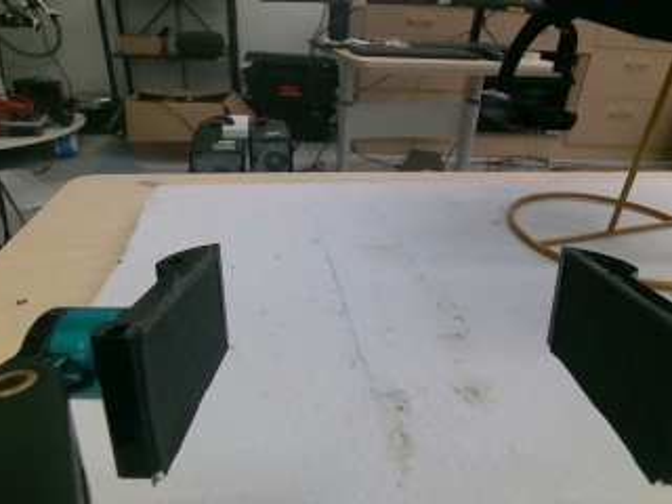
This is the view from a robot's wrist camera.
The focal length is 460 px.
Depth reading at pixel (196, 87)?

3.0 meters.

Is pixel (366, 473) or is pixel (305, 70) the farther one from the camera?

Pixel (305, 70).

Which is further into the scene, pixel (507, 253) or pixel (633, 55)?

Pixel (633, 55).

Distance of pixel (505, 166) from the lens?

2.7 meters.

